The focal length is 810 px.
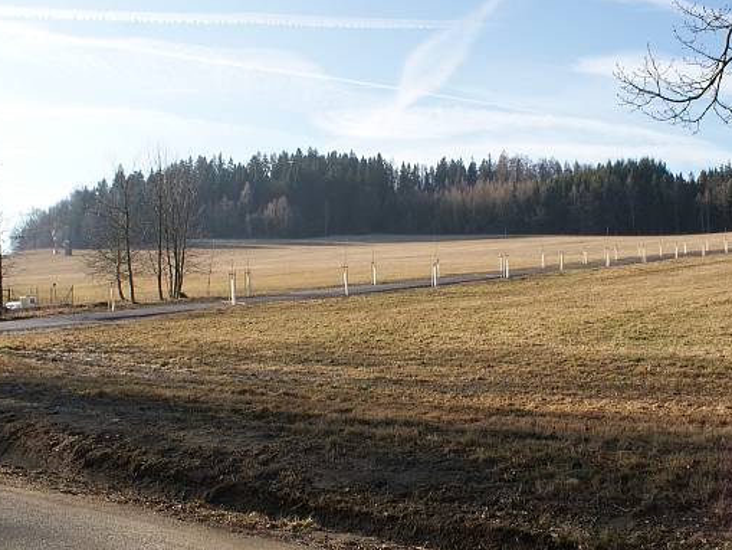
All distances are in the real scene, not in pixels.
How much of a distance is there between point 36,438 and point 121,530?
3.46 metres

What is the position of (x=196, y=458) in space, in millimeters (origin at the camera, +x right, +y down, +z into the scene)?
(-1640, 1788, 7983)

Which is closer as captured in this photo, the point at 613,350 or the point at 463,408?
the point at 463,408

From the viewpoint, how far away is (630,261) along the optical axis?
59482 mm

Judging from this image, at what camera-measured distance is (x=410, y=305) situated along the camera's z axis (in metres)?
32.7

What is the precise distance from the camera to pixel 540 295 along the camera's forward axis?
35.0m

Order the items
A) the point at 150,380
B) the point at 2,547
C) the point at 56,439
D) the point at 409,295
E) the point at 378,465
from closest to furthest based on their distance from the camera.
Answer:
the point at 2,547, the point at 378,465, the point at 56,439, the point at 150,380, the point at 409,295

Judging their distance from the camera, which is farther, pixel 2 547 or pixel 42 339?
pixel 42 339

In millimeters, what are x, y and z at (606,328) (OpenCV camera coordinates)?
(6730, 1507, 22163)

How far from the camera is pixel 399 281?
4840 centimetres

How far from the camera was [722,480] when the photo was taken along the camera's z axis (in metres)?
6.41

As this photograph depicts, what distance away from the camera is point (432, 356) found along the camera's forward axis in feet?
57.9

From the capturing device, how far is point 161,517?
22.0ft

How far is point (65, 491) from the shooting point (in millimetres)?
7599

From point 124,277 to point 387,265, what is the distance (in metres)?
23.8

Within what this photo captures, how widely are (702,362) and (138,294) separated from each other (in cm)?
4624

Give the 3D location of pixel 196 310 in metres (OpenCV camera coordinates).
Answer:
(-7.05, 1.50, 34.67)

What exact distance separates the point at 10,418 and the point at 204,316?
21979 millimetres

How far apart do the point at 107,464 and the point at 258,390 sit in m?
4.20

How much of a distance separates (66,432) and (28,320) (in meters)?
26.4

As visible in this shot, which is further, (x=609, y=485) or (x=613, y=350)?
(x=613, y=350)

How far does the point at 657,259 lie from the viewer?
59.8 meters

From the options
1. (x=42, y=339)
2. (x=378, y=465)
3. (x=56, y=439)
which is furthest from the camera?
(x=42, y=339)
